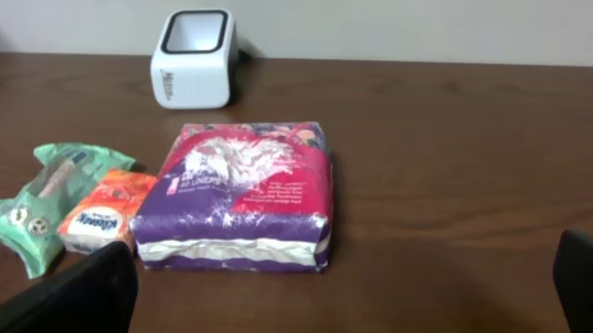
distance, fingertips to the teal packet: 30 cm
